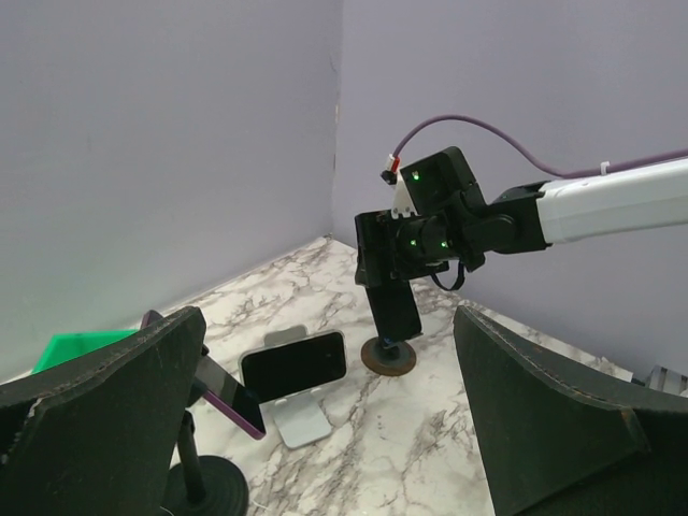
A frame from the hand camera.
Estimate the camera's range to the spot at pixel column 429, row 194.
47 centimetres.
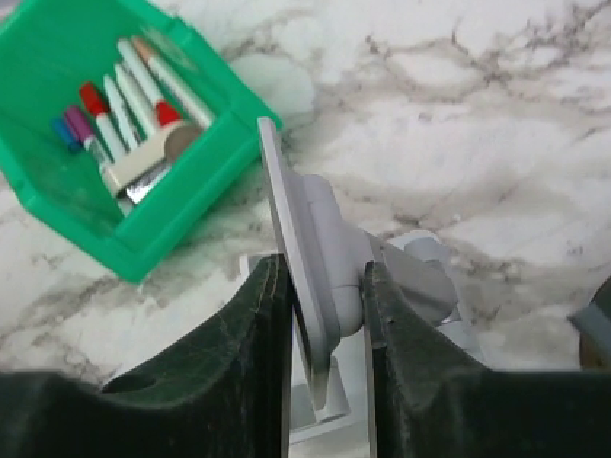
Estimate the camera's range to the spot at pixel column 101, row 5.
38 centimetres.
